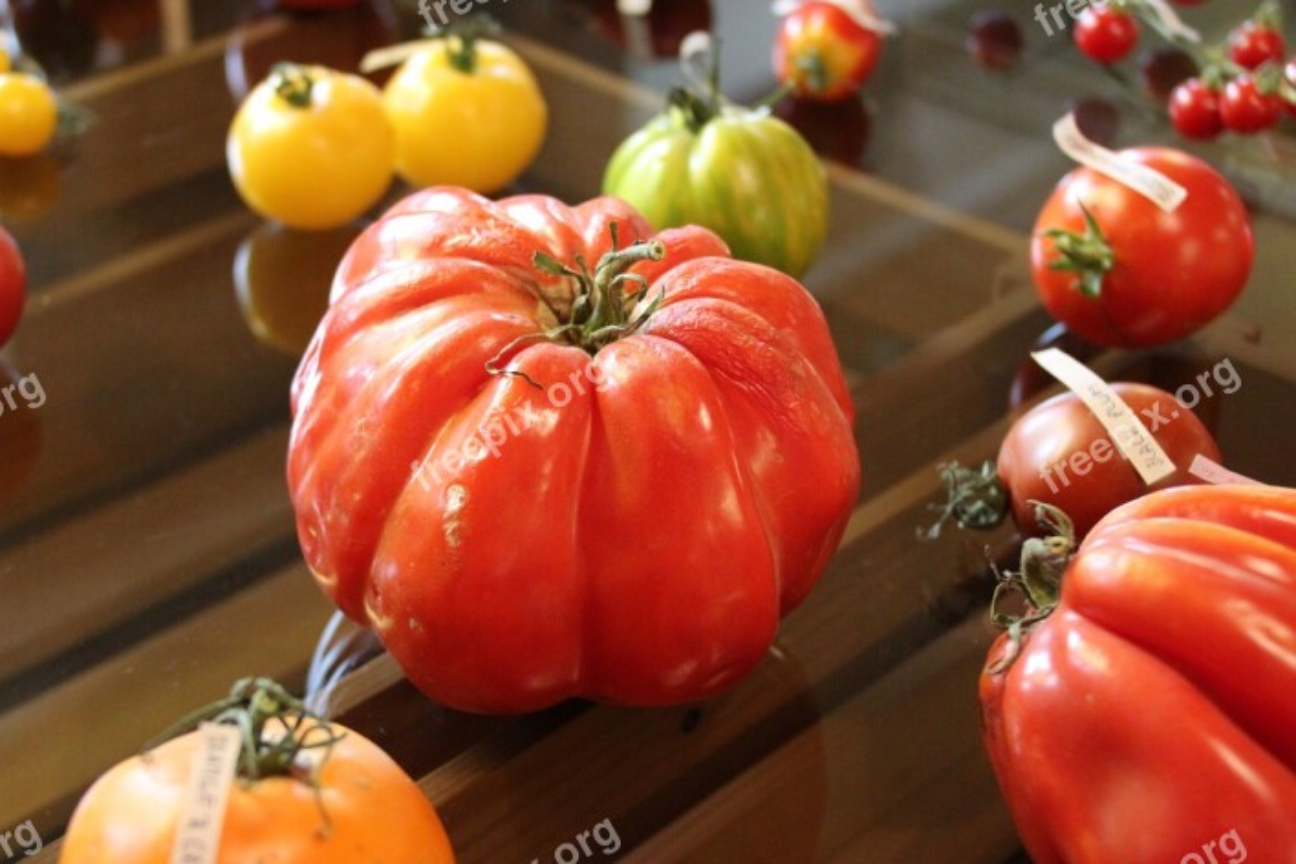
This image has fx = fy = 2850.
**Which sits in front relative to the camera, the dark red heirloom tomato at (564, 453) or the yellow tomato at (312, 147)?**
the dark red heirloom tomato

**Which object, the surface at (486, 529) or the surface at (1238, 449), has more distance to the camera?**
the surface at (1238, 449)

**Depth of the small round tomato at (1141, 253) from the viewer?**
~78.7 centimeters

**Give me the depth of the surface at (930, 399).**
~79.3 centimeters

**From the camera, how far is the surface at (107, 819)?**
~59.4 centimeters

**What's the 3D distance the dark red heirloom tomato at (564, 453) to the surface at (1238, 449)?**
~22.2 centimeters

